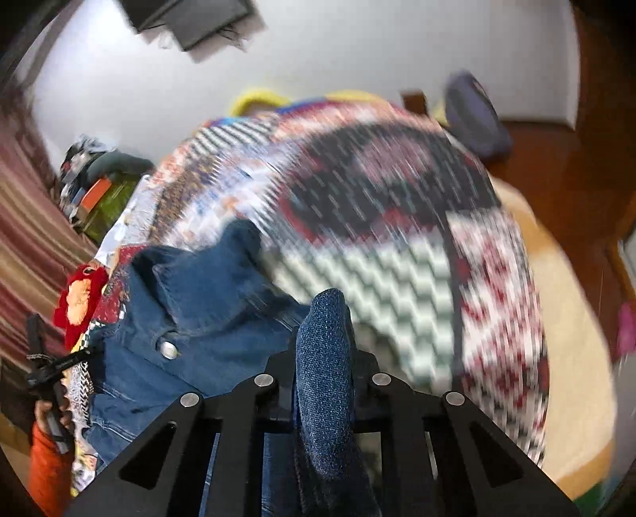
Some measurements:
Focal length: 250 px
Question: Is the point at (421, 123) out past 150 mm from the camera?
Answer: Yep

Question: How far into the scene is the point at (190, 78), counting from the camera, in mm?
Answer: Approximately 876 mm.

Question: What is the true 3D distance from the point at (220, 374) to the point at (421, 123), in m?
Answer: 0.452 m

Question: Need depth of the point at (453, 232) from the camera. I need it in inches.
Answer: The camera is 7.3 in from the point at (453, 232).

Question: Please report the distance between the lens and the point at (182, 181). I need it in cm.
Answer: Approximately 45.5 cm.

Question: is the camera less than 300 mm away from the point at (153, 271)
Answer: Yep

